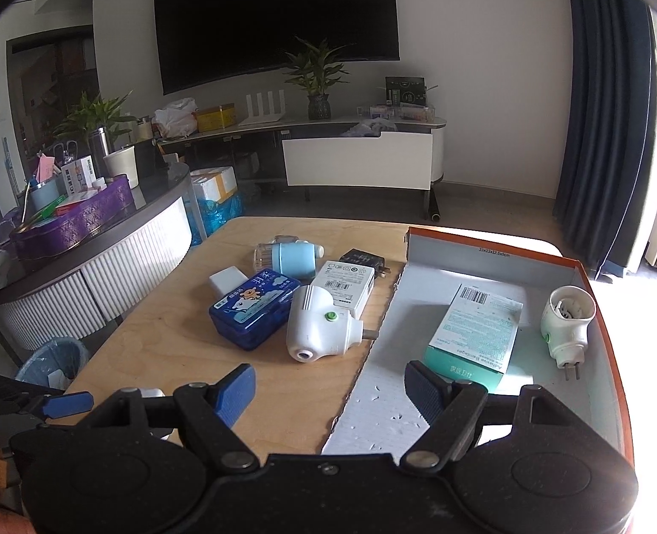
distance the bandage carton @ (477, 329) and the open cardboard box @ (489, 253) Looks like 139 millimetres.
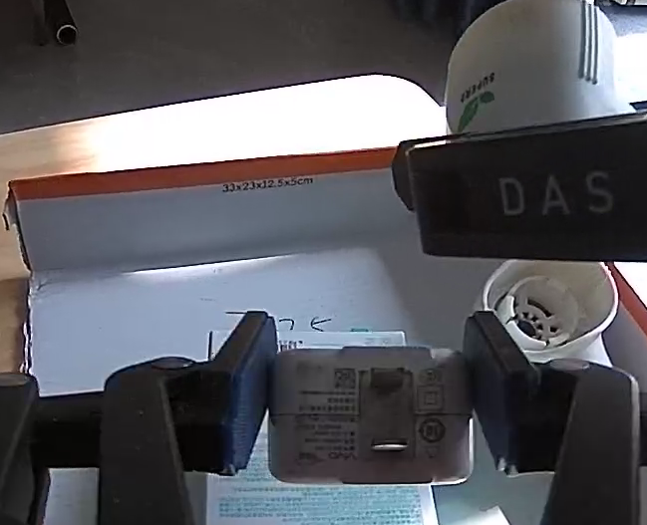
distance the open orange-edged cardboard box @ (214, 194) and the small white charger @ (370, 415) Looks like 200 millimetres.
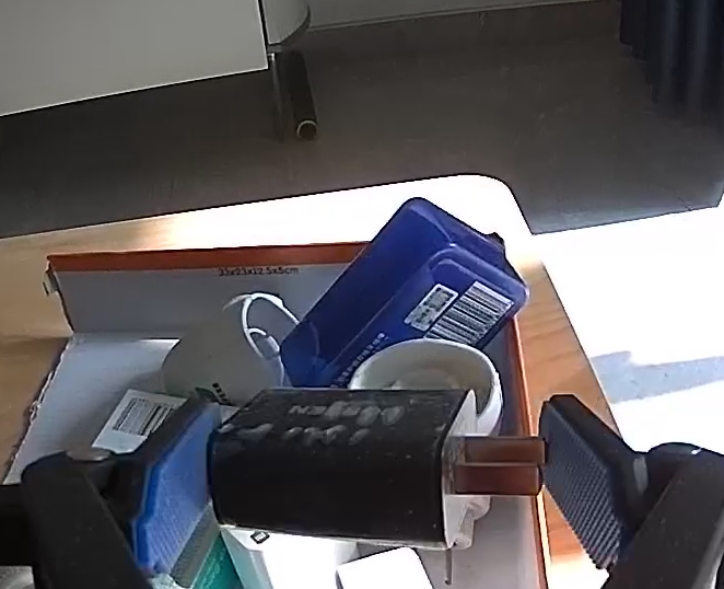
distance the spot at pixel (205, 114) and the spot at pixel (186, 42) Looks like 364 millimetres.
